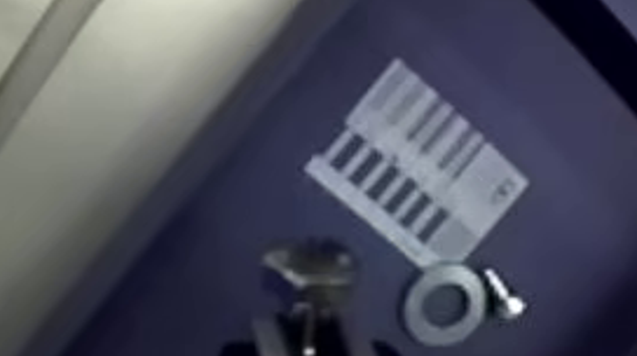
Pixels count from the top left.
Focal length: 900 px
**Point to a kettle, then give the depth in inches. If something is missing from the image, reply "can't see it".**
can't see it

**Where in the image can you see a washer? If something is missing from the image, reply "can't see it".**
(441, 307)

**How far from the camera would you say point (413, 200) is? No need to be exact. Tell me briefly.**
Close to 9 inches.

